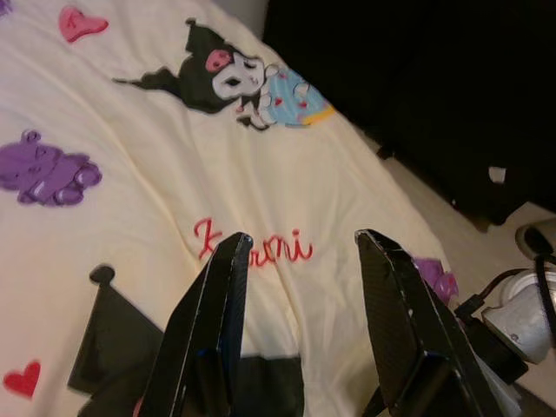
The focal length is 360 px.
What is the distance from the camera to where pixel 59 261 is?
0.302 metres

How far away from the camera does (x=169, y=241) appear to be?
1.093 ft

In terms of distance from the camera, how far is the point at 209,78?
0.508 metres

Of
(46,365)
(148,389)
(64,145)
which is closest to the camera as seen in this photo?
(148,389)

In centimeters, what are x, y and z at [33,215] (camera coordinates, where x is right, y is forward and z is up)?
(-22.3, 32.0, -0.5)

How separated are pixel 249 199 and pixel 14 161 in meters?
0.239

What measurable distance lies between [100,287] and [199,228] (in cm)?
9.8

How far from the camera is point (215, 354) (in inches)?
2.70

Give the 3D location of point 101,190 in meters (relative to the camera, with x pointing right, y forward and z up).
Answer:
(-0.179, 0.353, 0.019)

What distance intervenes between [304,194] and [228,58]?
0.280 metres

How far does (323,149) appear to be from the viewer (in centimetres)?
45.1

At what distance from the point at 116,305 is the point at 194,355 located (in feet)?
0.859

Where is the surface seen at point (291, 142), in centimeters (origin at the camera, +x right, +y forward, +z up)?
(1.2, 45.0, 8.5)

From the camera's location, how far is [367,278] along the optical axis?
10.5 centimetres

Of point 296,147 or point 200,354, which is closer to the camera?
point 200,354

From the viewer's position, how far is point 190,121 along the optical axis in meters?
0.447

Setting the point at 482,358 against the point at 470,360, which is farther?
the point at 482,358

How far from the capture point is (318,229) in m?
0.371

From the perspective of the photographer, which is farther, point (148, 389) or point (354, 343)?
point (354, 343)

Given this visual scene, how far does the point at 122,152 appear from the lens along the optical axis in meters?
0.394

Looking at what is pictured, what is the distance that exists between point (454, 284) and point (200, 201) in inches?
11.57

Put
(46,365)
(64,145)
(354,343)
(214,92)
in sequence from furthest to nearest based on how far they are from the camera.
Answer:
1. (214,92)
2. (64,145)
3. (354,343)
4. (46,365)

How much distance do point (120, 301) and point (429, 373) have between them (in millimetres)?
283
